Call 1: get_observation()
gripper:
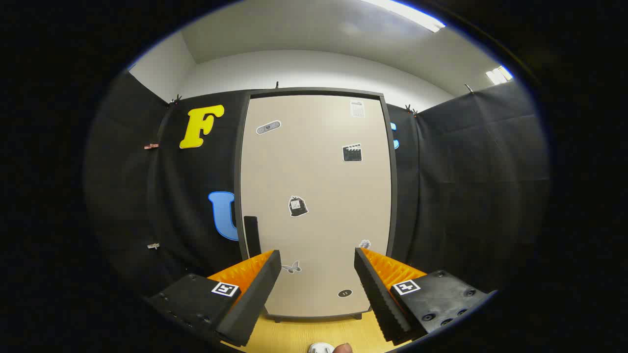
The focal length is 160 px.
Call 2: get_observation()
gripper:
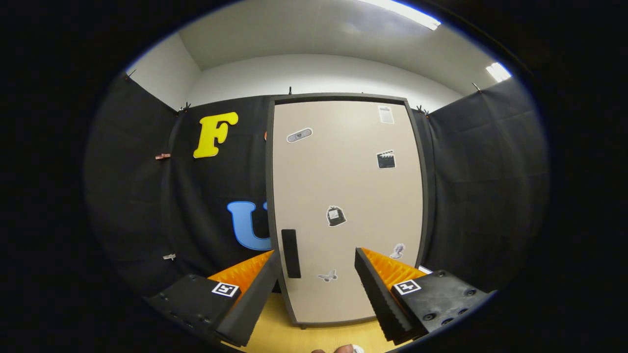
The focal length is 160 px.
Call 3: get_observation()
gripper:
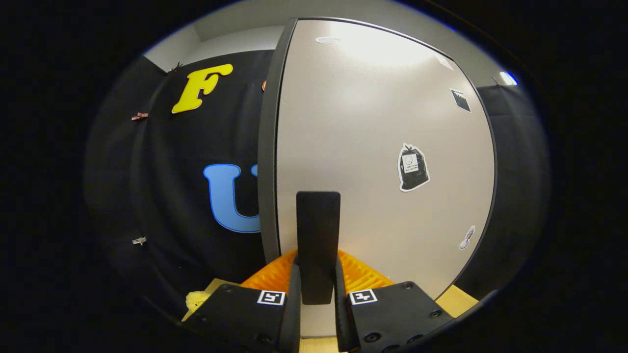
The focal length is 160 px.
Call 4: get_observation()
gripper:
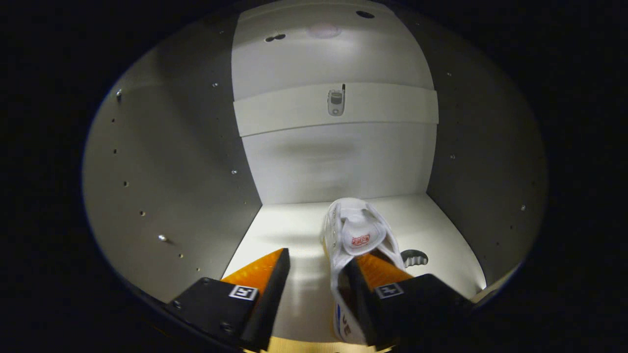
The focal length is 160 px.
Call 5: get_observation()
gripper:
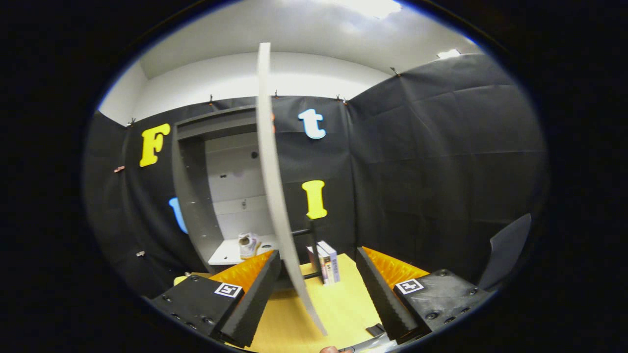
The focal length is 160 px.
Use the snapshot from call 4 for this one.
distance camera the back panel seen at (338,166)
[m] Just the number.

0.255

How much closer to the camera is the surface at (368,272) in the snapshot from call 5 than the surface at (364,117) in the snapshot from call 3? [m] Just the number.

0.026

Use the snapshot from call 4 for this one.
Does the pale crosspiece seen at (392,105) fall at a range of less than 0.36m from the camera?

Yes.

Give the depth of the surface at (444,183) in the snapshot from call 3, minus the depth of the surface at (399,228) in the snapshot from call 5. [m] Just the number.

-0.781

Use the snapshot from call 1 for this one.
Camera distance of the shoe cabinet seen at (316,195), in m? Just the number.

0.339

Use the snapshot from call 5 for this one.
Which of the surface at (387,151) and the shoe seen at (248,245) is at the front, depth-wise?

shoe seen at (248,245)

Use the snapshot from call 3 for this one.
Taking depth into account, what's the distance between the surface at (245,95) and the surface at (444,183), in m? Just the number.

0.703

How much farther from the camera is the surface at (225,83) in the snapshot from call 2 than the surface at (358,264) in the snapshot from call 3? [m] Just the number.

0.795

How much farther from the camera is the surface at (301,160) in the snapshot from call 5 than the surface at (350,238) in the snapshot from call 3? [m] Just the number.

1.016

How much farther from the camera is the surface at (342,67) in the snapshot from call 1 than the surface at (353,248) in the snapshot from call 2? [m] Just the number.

0.777

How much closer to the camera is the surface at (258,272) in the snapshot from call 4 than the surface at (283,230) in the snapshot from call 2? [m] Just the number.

0.226

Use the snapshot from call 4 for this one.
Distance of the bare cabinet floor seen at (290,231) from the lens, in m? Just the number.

0.237

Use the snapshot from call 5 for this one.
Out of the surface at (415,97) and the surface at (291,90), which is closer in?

surface at (415,97)

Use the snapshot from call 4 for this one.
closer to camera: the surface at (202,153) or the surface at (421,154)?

surface at (202,153)

